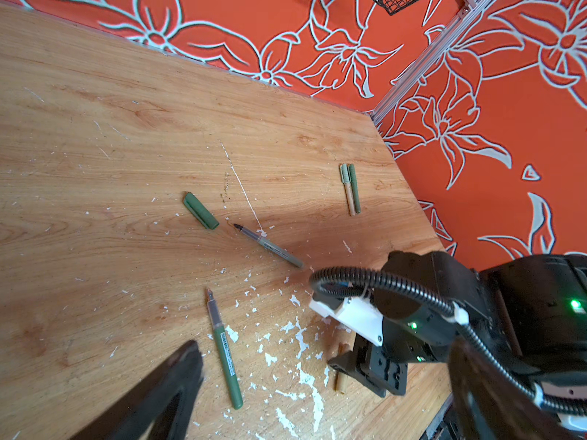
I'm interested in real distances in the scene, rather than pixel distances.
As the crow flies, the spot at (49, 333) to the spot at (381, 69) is 33.4 inches.
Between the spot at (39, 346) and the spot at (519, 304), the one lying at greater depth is the spot at (39, 346).
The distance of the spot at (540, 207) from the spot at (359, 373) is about 24.9 inches.
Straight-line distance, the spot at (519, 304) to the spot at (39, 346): 15.5 inches.
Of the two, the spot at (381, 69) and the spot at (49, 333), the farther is the spot at (381, 69).
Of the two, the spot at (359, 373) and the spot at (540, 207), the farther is the spot at (540, 207).
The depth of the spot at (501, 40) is 22.6 inches.
